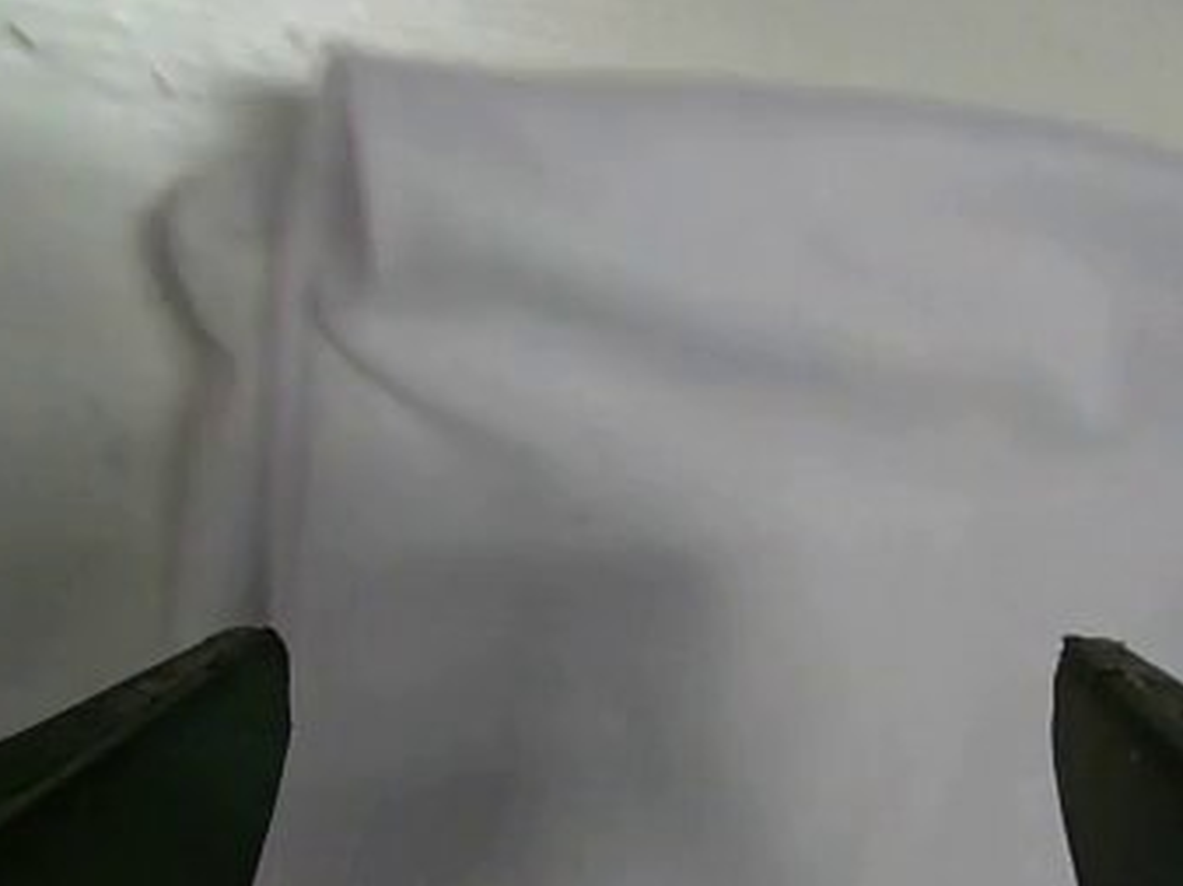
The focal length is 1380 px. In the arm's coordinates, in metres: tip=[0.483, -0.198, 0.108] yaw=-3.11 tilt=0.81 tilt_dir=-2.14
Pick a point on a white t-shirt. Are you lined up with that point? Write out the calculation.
White t-shirt: at (810, 607)
Where the gripper would land, going straight down: (411, 500)
Offset right in the picture ~ 0.077 m
Offset up in the picture ~ -0.030 m
Picture right, in the arm's axes = (cos(yaw), sin(yaw)) = (cos(-3.11), sin(-3.11)) = (-1.000, -0.032)
Picture up, in the arm's axes = (-sin(yaw), cos(yaw)) = (0.032, -1.000)
Move = offset right * picture right + offset up * picture up = 0.077 * (-1.000, -0.032) + (-0.030) * (0.032, -1.000) = (-0.078, 0.028) m
Target = tip + move = (0.483, -0.198) + (-0.078, 0.028) = (0.405, -0.170) m
Length of the move = sqrt((-0.078)**2 + 0.028**2) = 0.083 m
Lined up (within 0.02 m)? 0.083 >= 0.02, so no
